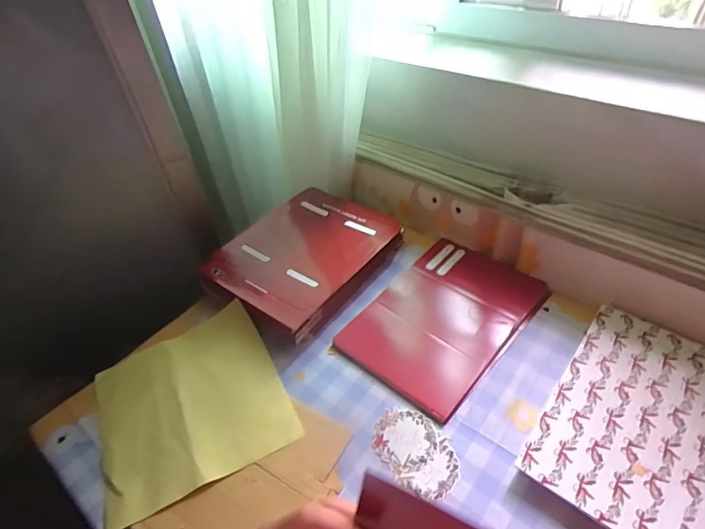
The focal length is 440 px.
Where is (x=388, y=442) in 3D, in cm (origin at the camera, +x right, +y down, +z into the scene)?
(4.0, 19.8, 49.2)

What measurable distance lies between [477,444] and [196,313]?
428 mm

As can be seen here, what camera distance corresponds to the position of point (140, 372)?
1.862 ft

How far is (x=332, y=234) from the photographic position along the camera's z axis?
2.383 ft

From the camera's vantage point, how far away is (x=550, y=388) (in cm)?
51.4

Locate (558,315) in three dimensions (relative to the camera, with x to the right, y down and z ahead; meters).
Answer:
(0.279, 0.070, 0.603)

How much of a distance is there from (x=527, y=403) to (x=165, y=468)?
40.5cm

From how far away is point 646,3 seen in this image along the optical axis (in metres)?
0.810

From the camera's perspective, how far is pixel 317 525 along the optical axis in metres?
0.266

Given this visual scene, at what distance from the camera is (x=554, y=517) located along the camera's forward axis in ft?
1.405

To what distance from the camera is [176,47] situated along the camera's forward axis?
1014mm

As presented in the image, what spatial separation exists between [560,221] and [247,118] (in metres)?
0.606

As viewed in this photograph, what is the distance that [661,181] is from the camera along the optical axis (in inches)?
22.45

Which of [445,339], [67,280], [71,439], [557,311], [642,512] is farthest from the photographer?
[67,280]

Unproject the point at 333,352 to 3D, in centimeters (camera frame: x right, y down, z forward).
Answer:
(-2.5, 11.7, 58.8)

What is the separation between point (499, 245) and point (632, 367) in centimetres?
23.3

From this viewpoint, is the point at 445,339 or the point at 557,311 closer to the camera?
the point at 557,311

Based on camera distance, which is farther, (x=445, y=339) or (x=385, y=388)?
(x=445, y=339)

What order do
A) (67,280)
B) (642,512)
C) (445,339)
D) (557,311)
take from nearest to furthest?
1. (642,512)
2. (557,311)
3. (445,339)
4. (67,280)

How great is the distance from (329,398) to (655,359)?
0.385 m

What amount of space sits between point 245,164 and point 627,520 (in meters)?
0.891

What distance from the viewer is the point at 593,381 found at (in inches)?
19.80

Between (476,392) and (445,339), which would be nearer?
(476,392)
